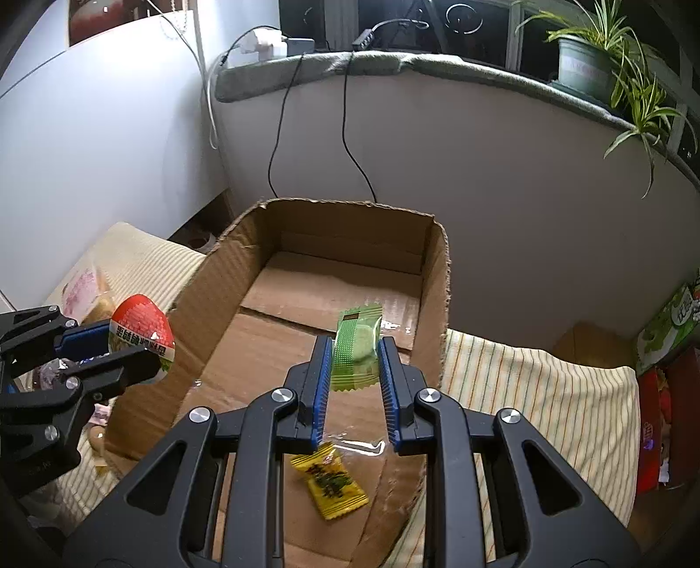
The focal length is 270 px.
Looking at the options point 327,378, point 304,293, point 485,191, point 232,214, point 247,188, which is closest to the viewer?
point 327,378

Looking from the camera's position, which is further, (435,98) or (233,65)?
(233,65)

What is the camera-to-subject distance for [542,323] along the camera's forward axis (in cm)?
52.4

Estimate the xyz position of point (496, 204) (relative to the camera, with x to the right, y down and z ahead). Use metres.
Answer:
(0.247, -0.121, 0.399)

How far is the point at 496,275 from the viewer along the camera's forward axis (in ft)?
1.639

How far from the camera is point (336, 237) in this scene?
0.247 m

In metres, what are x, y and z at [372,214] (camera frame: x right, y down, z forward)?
(0.018, -0.051, 0.221)

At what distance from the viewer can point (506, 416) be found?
0.063 m

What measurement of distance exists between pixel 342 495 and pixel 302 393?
0.097m

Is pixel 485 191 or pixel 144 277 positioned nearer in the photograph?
pixel 144 277

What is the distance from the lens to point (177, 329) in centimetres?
16.3

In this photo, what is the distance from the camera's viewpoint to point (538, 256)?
0.423m

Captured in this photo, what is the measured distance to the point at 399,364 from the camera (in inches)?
3.79

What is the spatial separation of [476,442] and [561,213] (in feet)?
1.489

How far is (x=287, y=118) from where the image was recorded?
43.9cm

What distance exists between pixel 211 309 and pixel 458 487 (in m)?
0.206

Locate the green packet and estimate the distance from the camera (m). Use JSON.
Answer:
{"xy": [357, 349], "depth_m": 0.117}

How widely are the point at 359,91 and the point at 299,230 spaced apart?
0.921 ft

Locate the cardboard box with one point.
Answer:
(437, 279)
